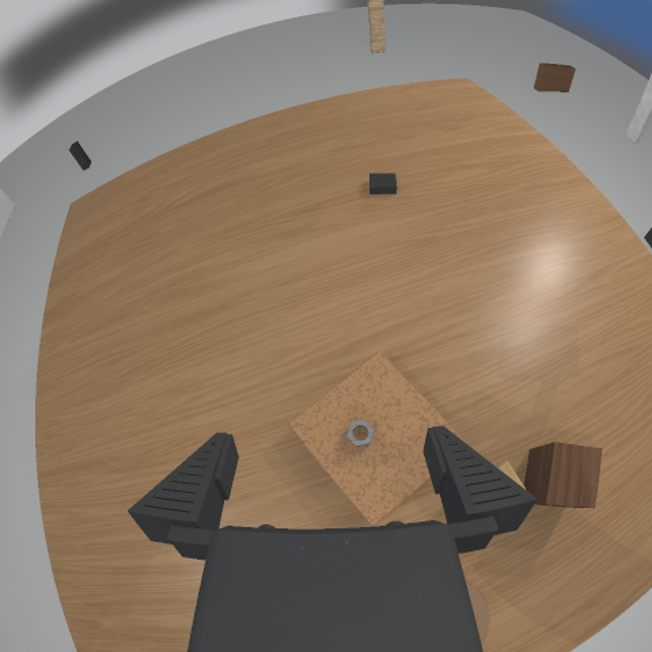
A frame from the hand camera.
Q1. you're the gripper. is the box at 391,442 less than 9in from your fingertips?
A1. Yes

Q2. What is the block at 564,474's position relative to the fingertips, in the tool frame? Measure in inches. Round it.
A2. Roughly 6in right, 3in down and 0in forward.

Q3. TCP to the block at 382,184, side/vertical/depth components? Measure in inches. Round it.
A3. You'd move 2in right, 3in up and 11in forward.

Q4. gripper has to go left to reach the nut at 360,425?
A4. No

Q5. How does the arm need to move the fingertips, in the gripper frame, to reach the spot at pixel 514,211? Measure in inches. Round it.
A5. It needs 8in right, 3in up and 10in forward.

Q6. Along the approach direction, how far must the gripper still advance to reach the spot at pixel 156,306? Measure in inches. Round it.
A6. 8in forward.

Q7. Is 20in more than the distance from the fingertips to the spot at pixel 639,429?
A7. Yes

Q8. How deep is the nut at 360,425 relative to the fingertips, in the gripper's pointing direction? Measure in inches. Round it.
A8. Roughly 3in.

